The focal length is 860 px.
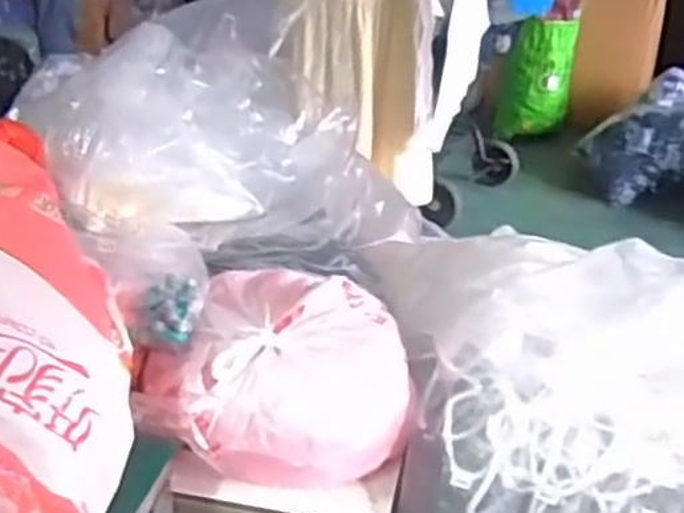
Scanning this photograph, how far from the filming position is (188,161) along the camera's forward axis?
92.7 cm

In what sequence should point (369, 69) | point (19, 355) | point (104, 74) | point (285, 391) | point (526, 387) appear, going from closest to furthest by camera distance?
1. point (19, 355)
2. point (285, 391)
3. point (526, 387)
4. point (104, 74)
5. point (369, 69)

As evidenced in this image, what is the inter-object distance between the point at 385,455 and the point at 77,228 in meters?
0.349

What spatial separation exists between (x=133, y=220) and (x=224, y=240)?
17.0 cm

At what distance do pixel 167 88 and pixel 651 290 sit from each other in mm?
557

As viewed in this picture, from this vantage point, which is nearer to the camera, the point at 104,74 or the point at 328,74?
the point at 104,74

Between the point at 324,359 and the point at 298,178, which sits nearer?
the point at 324,359

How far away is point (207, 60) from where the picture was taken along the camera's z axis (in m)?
1.030

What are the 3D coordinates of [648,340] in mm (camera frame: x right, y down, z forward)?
(286, 79, 823)

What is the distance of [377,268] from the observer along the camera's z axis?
1054mm

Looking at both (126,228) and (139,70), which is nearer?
(126,228)

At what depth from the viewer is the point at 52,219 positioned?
62.6 cm

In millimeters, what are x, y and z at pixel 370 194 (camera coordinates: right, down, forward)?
(32, -71, 997)

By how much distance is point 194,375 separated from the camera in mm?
725

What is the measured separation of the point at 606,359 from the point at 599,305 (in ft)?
0.173

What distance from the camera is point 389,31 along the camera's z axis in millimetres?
2042

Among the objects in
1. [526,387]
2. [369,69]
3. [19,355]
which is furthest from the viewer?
[369,69]

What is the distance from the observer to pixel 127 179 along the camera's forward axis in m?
0.884

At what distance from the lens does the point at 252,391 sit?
702 millimetres

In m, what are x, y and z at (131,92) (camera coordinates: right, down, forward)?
(-0.232, -0.181, 0.949)

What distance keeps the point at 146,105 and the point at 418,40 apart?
120.1cm

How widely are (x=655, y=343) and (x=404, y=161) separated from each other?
53.84 inches

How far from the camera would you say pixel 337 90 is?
210.0cm
